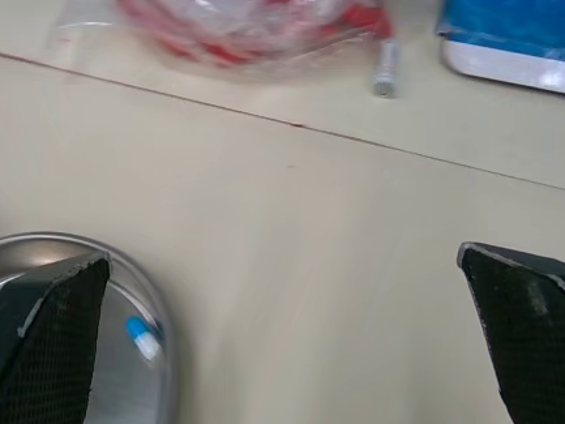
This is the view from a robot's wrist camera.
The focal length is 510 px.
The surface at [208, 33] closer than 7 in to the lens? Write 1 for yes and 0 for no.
0

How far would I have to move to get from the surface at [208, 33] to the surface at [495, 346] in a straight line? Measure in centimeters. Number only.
24.3

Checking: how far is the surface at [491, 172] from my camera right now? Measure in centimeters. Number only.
29.8

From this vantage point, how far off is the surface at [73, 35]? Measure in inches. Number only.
13.7

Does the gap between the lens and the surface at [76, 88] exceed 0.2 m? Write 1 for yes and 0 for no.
1

